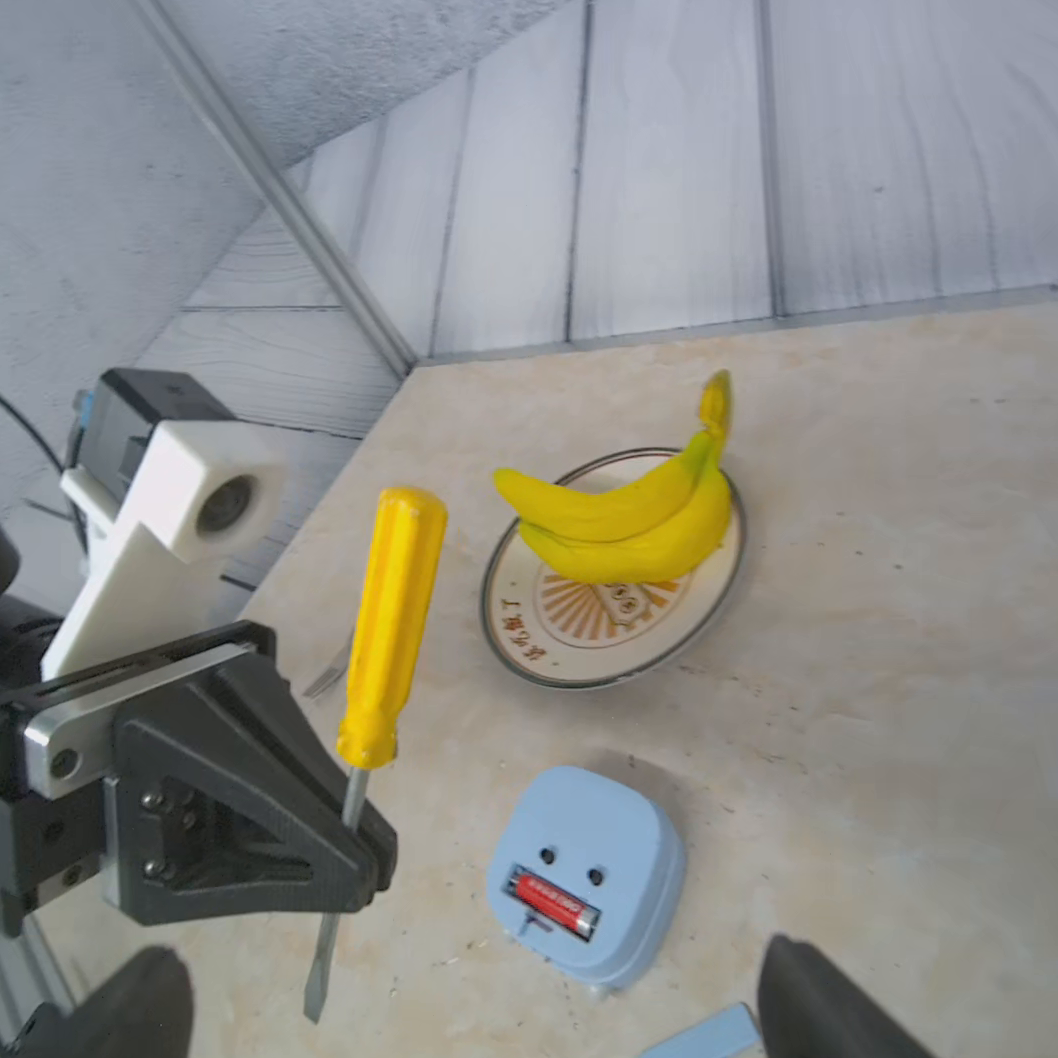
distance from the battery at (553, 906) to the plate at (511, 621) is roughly 19.7 cm
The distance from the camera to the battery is 33.6 cm.
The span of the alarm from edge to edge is 9.4 cm.
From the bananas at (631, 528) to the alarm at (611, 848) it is 18.4 cm.
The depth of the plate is 49.0 cm.
